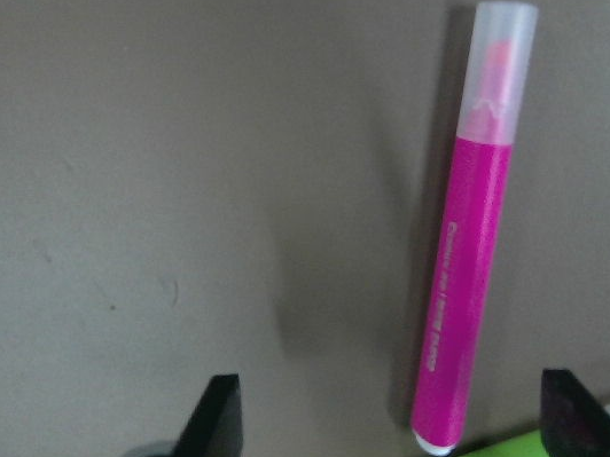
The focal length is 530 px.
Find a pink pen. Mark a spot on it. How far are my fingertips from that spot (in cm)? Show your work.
Where the fingertips would meet: at (387, 387), depth ≈ 16.0 cm
Pink pen: at (505, 24), depth ≈ 13.4 cm
Forward = object depth - fingertip depth = 13.4 - 16.0 = -2.6 cm
Right of the fingertips ≈ 2.7 cm
Down from the fingertips ≈ -10.1 cm
Total distance = sqrt(forward^2 + right^2 + down^2) = sqrt((-2.6)^2 + 2.7^2 + (-10.1)^2) = 10.8 cm
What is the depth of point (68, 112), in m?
0.144
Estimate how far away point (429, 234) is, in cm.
15.7
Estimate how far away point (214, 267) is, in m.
0.157
